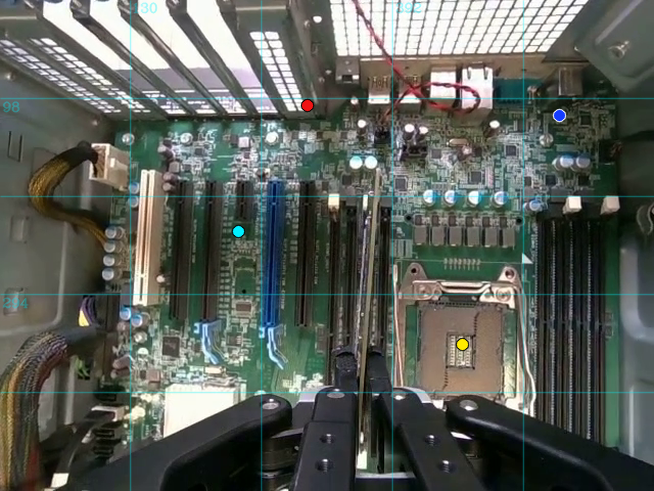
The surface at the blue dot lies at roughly 245 millimeters from the camera.
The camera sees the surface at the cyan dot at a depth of 261 millimeters.
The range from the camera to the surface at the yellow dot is 240 millimeters.
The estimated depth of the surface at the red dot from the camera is 239 millimeters.
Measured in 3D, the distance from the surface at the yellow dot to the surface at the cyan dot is 156 millimeters.
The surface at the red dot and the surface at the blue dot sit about 155 millimeters from each other.
